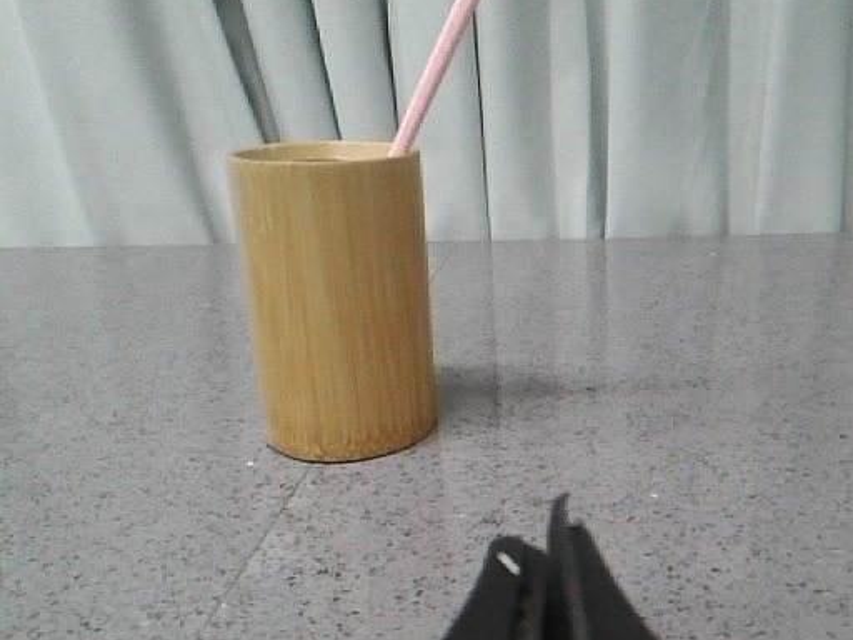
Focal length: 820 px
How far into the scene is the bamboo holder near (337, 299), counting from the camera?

Looks like 13.3 in.

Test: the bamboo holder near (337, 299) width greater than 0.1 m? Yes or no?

no

